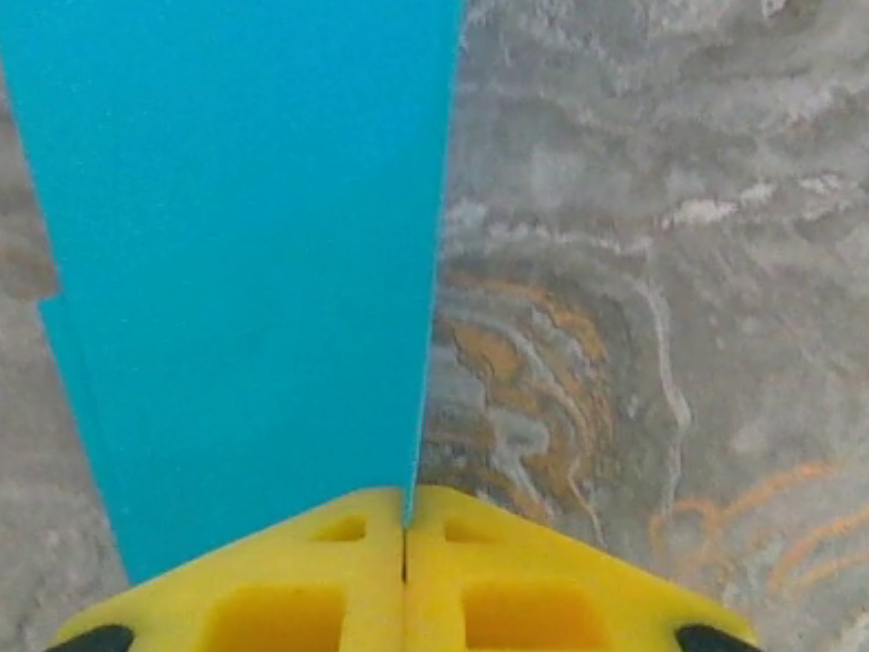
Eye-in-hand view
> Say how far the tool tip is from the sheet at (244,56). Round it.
Roughly 7 cm
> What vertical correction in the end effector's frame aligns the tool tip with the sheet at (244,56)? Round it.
Up: 4 cm
